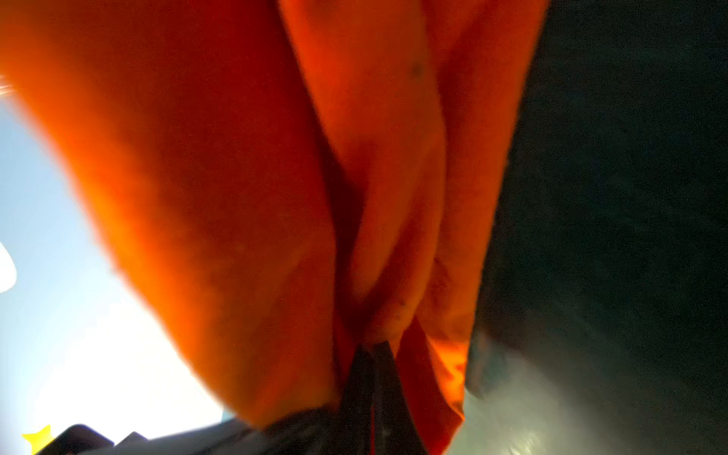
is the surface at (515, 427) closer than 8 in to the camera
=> yes
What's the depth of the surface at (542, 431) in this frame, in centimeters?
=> Roughly 7.5 cm.
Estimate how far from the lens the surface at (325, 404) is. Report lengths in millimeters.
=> It's 78 mm away.
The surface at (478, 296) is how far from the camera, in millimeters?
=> Approximately 76 mm.
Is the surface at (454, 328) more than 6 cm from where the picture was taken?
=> yes
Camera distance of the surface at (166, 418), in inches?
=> About 25.2 in.
